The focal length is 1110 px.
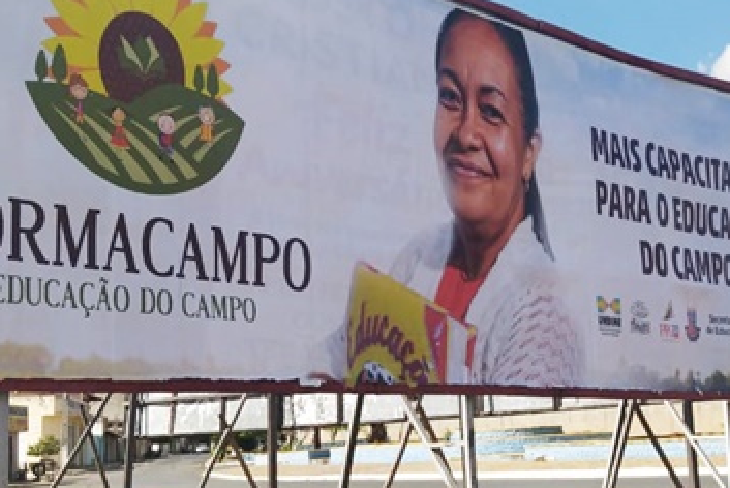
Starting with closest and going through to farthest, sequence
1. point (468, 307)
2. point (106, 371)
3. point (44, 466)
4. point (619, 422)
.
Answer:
point (106, 371) → point (468, 307) → point (619, 422) → point (44, 466)

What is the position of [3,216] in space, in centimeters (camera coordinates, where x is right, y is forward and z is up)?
(-270, 822, 21)

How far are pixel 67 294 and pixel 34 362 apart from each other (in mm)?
590

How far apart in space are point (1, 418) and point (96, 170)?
209 cm

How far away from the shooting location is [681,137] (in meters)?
15.1

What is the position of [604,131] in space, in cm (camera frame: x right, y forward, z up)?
(300, 1403, 141)

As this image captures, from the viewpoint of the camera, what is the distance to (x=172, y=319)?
9.21m

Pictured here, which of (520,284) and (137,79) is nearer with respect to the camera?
(137,79)

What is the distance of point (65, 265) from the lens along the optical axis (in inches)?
336

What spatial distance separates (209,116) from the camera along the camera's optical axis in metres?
9.77

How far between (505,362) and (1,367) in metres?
5.93

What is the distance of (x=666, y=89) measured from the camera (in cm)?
1511

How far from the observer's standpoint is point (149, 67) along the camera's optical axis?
9.39 metres

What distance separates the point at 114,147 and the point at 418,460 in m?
41.2

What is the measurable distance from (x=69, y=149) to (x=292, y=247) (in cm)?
243

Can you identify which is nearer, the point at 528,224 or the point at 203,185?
the point at 203,185

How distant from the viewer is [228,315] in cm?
964

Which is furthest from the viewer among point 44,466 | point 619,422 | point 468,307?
point 44,466

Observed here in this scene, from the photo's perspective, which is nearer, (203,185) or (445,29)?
(203,185)

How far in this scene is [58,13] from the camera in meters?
8.82

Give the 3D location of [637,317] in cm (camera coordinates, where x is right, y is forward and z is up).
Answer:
(342, 1404, -92)

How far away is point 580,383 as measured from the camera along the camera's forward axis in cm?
1311

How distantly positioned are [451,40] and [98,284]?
5.38m
